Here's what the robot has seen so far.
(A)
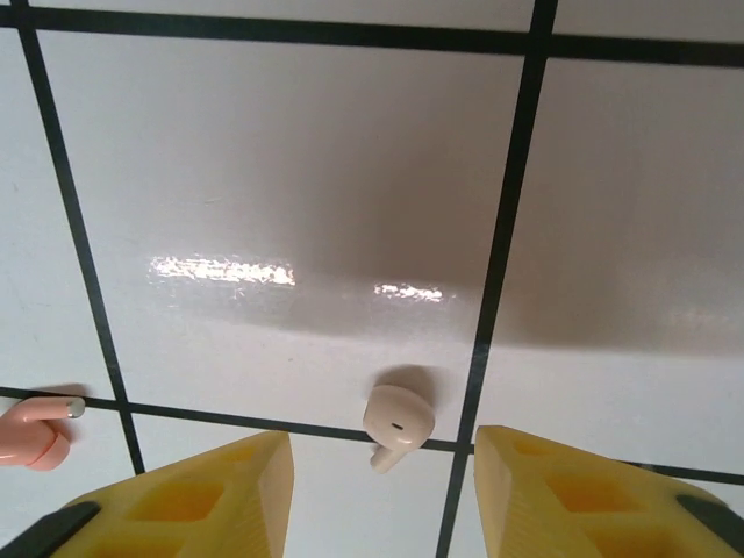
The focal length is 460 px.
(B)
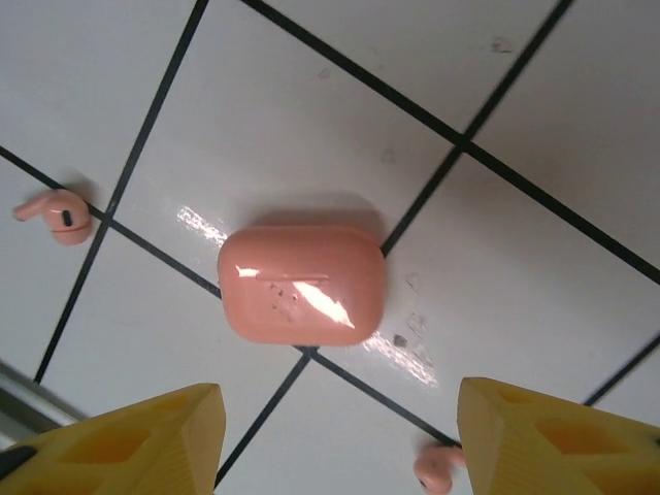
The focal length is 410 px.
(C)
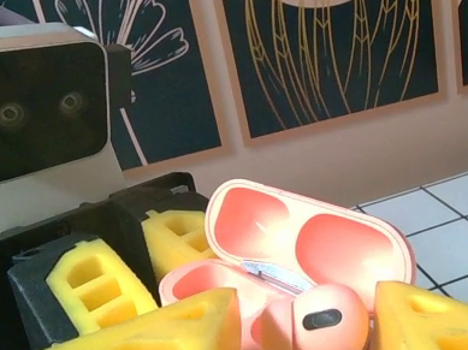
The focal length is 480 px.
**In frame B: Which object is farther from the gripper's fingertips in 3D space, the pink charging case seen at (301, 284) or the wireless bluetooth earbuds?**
the wireless bluetooth earbuds

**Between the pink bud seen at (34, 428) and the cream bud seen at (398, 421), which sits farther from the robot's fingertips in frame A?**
the pink bud

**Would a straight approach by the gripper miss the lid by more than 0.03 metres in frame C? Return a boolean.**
false

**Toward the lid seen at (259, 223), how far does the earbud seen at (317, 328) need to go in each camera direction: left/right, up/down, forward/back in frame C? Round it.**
left by 0.01 metres, up by 0.01 metres and forward by 0.04 metres

